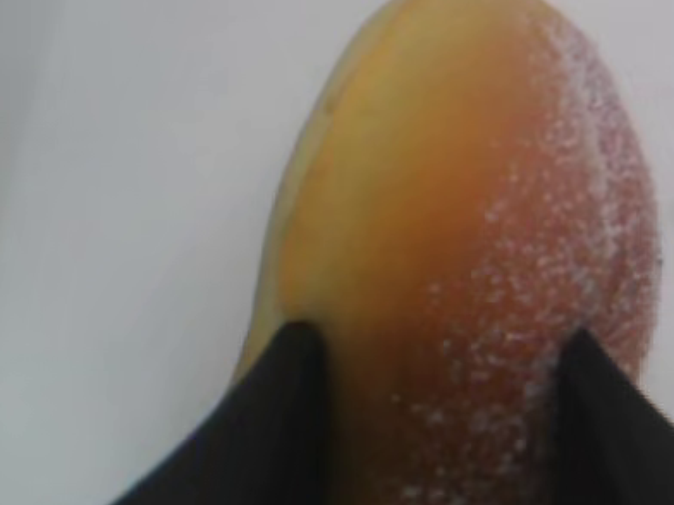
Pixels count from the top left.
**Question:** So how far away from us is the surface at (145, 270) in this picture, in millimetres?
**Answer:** 176 mm

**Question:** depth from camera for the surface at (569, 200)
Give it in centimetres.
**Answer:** 10.7 cm

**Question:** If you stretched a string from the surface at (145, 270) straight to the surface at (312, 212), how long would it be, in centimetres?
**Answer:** 7.6 cm

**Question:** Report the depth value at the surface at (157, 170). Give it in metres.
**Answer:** 0.176 m

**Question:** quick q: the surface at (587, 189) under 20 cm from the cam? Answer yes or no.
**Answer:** yes

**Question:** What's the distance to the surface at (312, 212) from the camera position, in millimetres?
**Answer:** 109 mm

